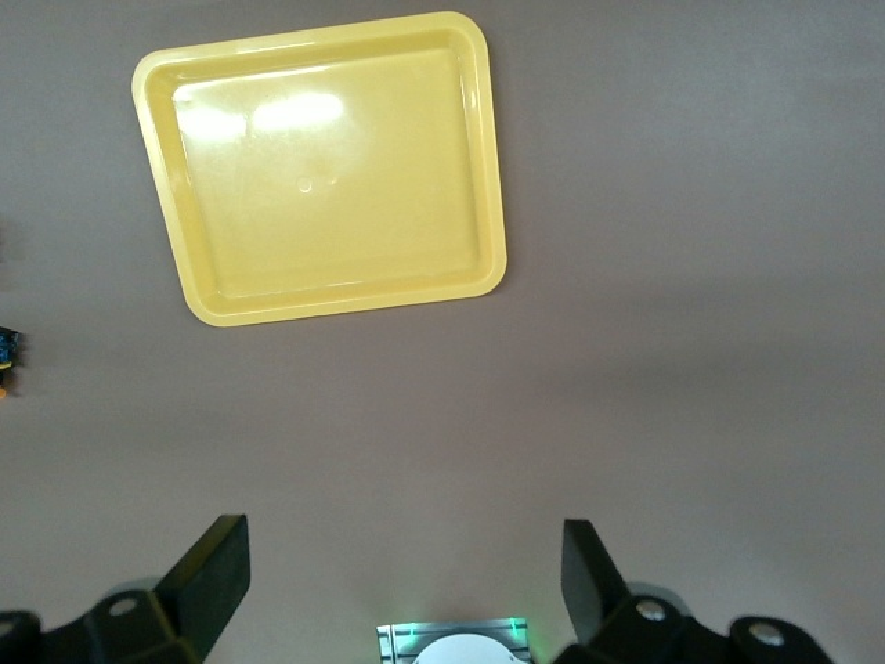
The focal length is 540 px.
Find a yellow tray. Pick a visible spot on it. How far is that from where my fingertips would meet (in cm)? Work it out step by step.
Where the fingertips would meet: pixel (410, 529), depth ≈ 16.4 cm
Yellow tray: pixel (336, 306), depth ≈ 56.0 cm
Ahead = object depth − fingertip depth = 56.0 − 16.4 = 39.6 cm
Right of the fingertips ≈ -10.3 cm
Down from the fingertips ≈ -8.9 cm
Distance = √(ahead² + right² + down²) = √(39.6² + (-10.3)² + (-8.9)²) = 41.9 cm
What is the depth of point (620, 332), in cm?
59.1
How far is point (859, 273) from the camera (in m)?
0.573
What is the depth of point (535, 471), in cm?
63.7
